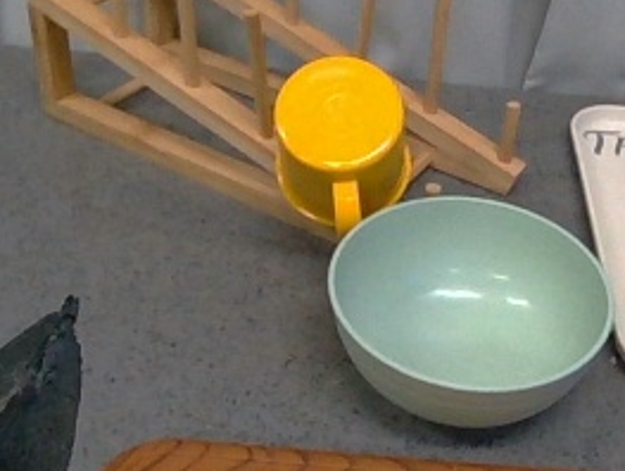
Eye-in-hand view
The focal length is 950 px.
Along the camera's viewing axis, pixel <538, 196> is 61.8 cm out.
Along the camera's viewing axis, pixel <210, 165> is 61.5 cm out.
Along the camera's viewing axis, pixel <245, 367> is 49.1 cm out.
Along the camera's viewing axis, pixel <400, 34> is 70.5 cm out.
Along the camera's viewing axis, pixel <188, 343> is 50.5 cm out.
